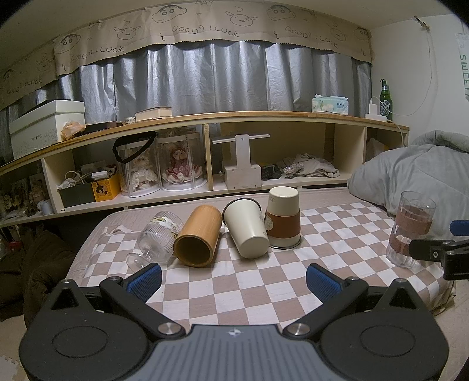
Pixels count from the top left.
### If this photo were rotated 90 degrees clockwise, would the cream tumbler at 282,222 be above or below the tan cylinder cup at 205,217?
below

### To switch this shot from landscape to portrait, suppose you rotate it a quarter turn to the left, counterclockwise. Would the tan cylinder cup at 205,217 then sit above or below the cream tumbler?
below

